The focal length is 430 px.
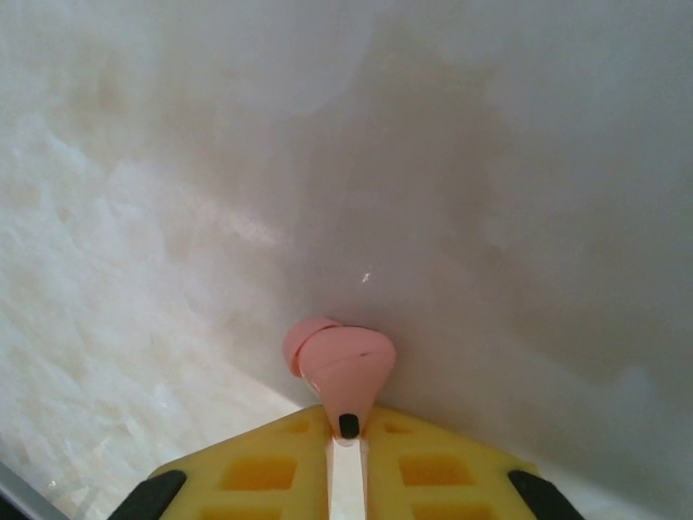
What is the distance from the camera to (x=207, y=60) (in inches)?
3.15

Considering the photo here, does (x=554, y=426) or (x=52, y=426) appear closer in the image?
(x=554, y=426)

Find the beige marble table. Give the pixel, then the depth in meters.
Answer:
(162, 216), 0.099 meters

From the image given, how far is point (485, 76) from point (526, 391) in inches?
2.03

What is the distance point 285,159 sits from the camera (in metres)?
0.080

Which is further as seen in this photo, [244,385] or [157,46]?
[244,385]

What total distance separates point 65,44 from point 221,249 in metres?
0.059

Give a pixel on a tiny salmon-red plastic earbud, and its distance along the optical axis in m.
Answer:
(338,364), 0.078 m

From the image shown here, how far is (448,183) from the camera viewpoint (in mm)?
67

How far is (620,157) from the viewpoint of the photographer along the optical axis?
5.6cm

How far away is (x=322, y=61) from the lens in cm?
7.0

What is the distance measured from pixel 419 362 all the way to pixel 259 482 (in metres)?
0.035

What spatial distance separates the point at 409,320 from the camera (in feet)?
0.258

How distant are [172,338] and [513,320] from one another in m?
0.086

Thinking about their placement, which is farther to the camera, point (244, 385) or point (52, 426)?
point (52, 426)

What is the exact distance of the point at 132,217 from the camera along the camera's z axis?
0.342 ft

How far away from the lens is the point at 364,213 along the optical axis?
0.076 metres

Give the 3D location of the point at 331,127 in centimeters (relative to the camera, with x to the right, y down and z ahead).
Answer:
(-0.3, -2.4, 7.3)

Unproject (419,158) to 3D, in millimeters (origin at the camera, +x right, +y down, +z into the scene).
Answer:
(12, -17, 68)
